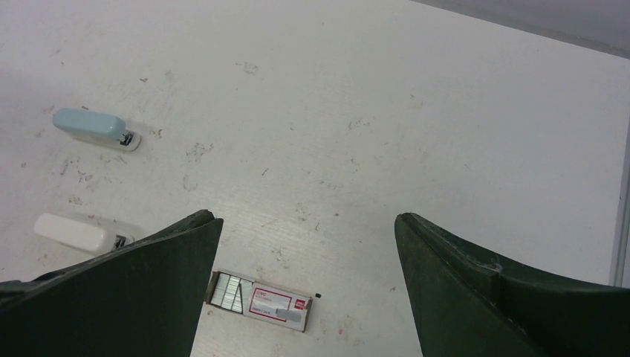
Distance of the red-and-white staple box seen at (259, 300) from camera < 200 mm?
A. Yes
B. No
B.
How far is pixel (299, 166) from where the picture was taken?
A. 614 mm
B. 288 mm
C. 421 mm
C.
Along the viewing direction, how far away is pixel (238, 181)?
A. 417 mm
B. 2378 mm
C. 745 mm
D. 1331 mm
A.
The white stapler seen at (75, 232) closer than 500 mm to the lens?
A. No
B. Yes
B.
Determine the additional camera distance of pixel (40, 98) over the light blue stapler seen at (93, 127).
A. 75 mm
B. 13 mm
C. 24 mm
D. 42 mm
A.
